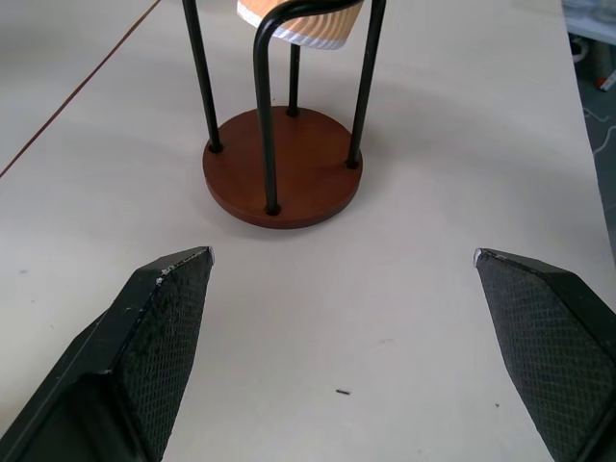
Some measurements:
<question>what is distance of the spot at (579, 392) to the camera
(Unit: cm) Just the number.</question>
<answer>6.5</answer>
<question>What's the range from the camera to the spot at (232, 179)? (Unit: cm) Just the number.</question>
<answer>22.1</answer>
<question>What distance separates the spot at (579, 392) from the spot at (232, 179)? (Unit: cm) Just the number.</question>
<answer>19.0</answer>
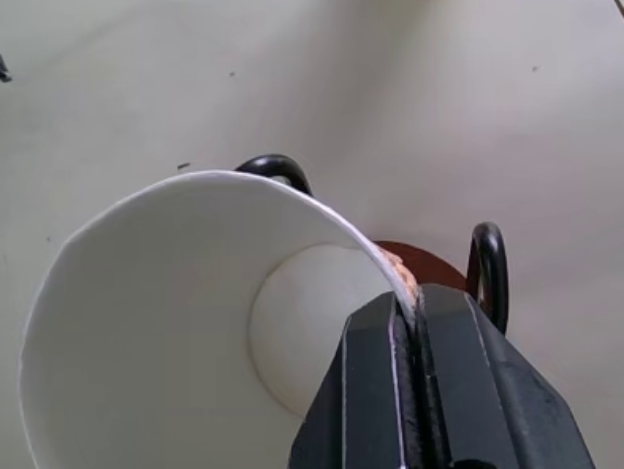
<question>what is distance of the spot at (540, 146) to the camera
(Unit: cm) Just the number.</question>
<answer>28.7</answer>
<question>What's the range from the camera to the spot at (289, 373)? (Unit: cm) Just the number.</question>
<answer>15.1</answer>
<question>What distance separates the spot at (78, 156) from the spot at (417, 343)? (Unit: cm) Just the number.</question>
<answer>30.8</answer>
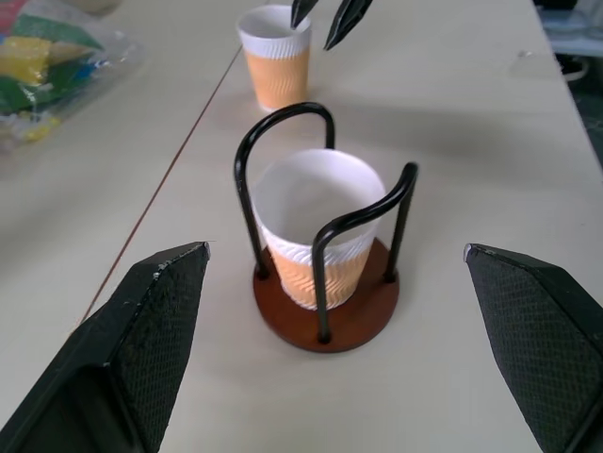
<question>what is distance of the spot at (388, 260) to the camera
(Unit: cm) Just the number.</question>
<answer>22.9</answer>
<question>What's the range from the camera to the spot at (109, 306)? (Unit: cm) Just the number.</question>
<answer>6.5</answer>
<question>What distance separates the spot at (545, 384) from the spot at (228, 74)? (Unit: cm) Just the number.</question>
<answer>42.1</answer>
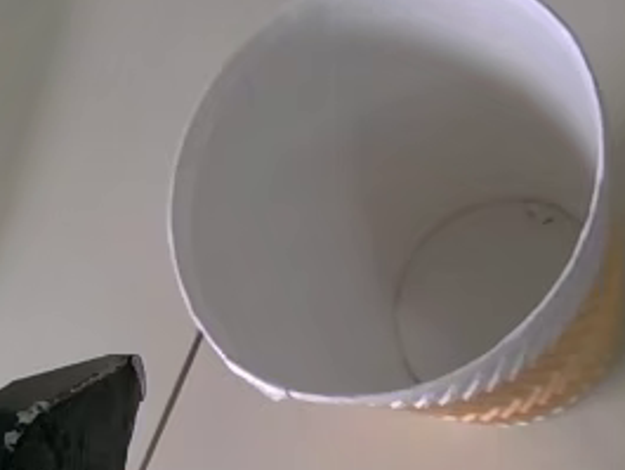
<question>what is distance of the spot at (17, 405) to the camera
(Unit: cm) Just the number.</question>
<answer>7.6</answer>
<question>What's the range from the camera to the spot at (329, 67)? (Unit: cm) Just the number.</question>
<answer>16.7</answer>
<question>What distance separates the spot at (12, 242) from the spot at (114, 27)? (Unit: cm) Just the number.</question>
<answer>7.1</answer>
